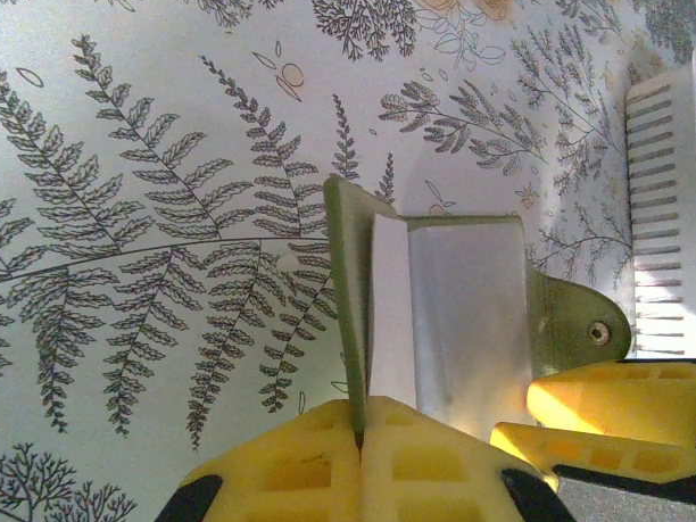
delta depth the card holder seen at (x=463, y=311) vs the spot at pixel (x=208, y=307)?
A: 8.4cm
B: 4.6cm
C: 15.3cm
B
